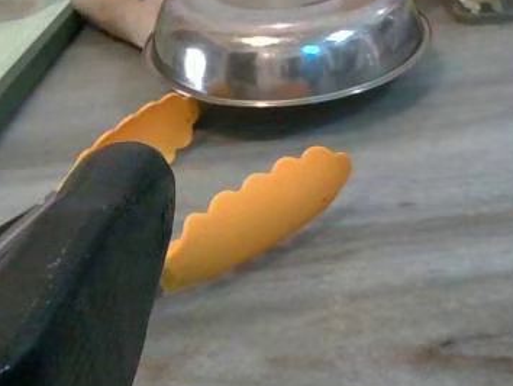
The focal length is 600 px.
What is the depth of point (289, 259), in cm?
22.6
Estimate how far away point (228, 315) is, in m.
0.205
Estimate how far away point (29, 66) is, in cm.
39.8
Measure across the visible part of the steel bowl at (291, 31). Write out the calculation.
True size ≈ 15.6 cm
Edges: (155, 31), (429, 31)
Apparent size = 429 - 155 = 274 px
